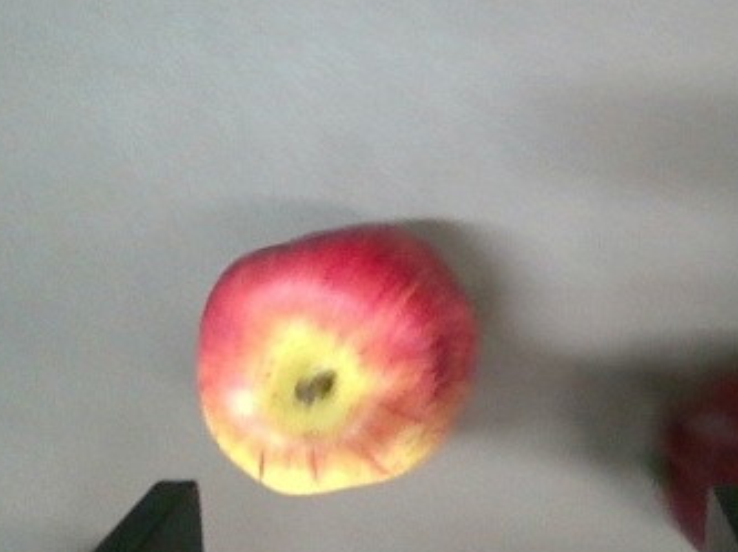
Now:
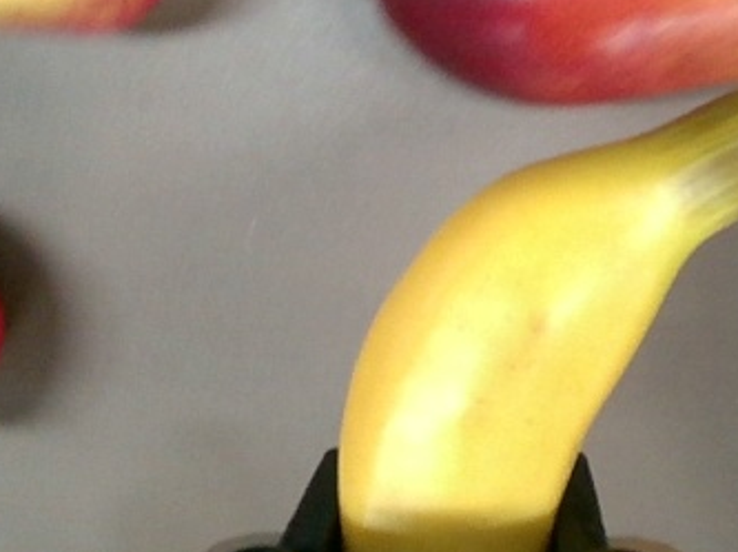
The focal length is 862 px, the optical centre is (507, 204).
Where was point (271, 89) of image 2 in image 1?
[504, 497]
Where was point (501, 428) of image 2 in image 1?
out of view
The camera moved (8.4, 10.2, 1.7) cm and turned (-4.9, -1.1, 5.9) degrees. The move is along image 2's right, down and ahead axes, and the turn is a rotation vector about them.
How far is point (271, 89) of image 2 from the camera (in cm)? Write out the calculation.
In image 1: (504, 497)
Lens distortion: small
Corrected for the turn = (504, 497) rotated by (4.9, 1.1, -5.9) degrees = (546, 415)
Parallax in y = 415 − 89 = 326 px
Pixels from centre = 415 − 204 = 211 px
Depth = (focal length × move down − pixels from centre × move ahead) ÷ parallax = (862 × 10.2 − 211 × 1.7) ÷ 326 = (8792.4 − 358.7) ÷ 326 = 8433.7 ÷ 326 = 25.9 cm
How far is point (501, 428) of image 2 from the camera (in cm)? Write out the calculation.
In image 1: out of view, so can't triangulate
Estimated depth ≈ 12.2 cm
